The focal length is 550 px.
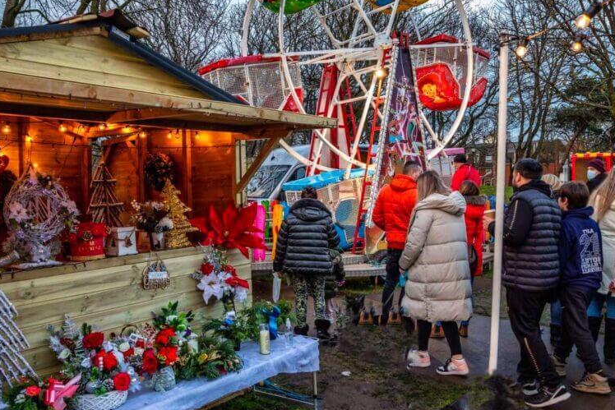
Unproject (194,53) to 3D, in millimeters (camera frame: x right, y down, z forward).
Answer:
(-4931, -6600, 24022)

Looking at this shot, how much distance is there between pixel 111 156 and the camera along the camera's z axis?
6258 mm

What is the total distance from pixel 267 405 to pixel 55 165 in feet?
10.9

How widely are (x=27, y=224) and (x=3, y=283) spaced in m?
0.65

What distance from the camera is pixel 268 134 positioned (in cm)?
534

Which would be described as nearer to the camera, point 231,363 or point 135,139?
point 231,363

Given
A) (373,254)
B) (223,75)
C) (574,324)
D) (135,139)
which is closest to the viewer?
(574,324)

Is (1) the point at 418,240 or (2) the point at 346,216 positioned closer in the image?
(1) the point at 418,240

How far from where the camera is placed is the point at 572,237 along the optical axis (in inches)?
183

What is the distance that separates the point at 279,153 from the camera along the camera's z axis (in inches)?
625

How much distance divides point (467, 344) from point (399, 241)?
56.7 inches

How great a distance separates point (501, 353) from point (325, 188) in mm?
5389

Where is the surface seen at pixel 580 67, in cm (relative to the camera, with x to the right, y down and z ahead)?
(918, -461, 1836)

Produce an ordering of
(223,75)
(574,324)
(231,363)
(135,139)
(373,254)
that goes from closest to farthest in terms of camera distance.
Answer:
1. (231,363)
2. (574,324)
3. (135,139)
4. (373,254)
5. (223,75)

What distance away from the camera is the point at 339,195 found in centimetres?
1067

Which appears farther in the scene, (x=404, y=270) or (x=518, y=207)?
(x=404, y=270)

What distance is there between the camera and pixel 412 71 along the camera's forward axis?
1059cm

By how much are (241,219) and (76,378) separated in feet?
7.00

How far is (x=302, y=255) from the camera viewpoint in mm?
6095

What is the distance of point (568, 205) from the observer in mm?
4808

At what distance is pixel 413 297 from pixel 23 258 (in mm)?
3354

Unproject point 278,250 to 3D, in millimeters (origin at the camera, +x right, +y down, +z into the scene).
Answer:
(-331, 514, 6238)

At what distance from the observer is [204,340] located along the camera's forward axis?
13.6 feet
